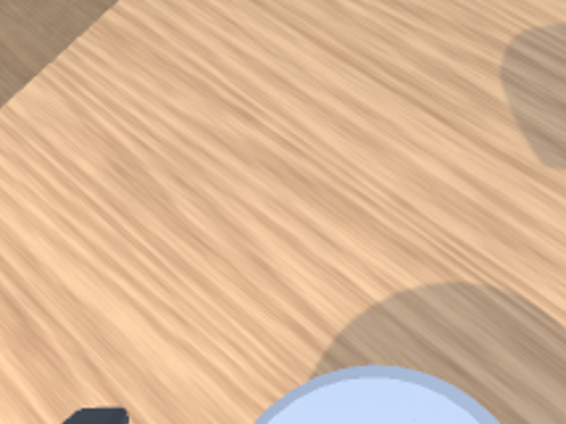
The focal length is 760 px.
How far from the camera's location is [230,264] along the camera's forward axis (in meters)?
0.264

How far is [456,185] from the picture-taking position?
25.3 cm

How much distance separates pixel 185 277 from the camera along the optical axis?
0.874 ft

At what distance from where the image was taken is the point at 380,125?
270 millimetres

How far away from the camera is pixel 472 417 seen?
19.1cm
